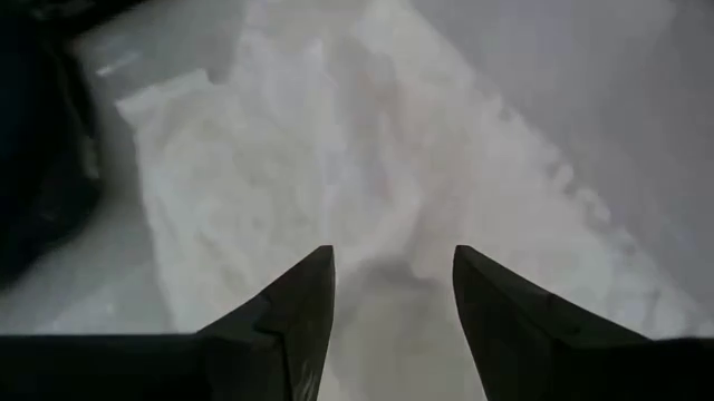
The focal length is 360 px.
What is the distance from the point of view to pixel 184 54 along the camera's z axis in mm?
290

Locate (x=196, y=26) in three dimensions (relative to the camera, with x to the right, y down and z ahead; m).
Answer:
(-0.137, -0.149, 0.302)

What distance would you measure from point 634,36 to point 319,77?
19.3 centimetres

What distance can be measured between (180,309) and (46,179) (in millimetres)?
124

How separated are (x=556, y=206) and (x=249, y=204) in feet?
0.562

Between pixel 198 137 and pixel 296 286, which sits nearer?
pixel 296 286

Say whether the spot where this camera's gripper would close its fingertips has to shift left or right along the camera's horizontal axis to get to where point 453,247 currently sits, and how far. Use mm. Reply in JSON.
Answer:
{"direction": "right", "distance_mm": 38}

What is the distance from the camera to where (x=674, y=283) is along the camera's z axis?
0.156m

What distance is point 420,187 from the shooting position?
7.88 inches

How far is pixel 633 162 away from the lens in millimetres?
181

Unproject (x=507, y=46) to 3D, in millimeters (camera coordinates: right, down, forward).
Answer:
(94, -99, 225)

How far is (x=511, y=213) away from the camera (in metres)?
0.184

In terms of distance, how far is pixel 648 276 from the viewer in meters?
0.160

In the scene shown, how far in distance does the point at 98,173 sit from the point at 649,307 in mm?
340

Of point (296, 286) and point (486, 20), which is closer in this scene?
point (296, 286)

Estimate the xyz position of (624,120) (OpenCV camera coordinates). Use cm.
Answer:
(14.2, -4.4, 19.1)

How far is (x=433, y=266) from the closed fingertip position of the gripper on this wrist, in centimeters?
7.9

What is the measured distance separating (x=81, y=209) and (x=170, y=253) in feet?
0.258

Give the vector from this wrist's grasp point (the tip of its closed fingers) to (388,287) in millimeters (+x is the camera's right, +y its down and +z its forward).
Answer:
(5, 25, 73)

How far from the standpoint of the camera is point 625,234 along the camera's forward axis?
0.552 ft

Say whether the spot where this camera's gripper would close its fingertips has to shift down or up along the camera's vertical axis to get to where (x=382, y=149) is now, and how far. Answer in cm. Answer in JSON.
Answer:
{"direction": "up", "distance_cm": 5.0}

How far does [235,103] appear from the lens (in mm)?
256

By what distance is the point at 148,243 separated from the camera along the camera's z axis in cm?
22.7

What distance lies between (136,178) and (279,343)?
23.9 centimetres
